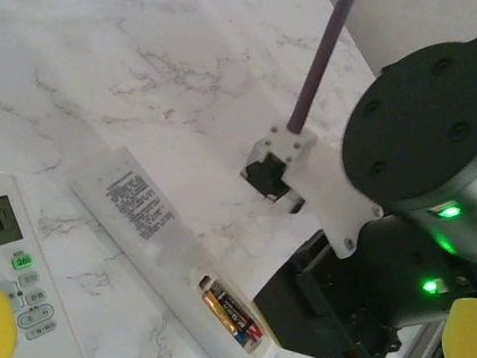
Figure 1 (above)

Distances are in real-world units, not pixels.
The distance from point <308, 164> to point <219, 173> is 16.3 cm.
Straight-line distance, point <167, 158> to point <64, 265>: 12.1 cm.
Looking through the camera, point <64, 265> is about 26.6 cm away.
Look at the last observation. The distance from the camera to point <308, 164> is 22.9 cm.
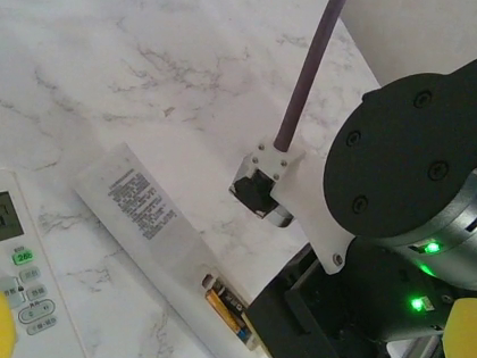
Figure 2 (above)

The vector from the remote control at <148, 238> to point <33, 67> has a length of 14.5 cm.
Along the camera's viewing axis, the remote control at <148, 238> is 29.3 cm out.
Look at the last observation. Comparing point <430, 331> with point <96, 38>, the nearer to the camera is point <430, 331>.
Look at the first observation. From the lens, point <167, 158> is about 35.2 cm away.
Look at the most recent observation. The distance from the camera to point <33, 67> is 30.6 cm.
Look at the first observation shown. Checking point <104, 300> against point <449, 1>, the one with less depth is point <104, 300>.
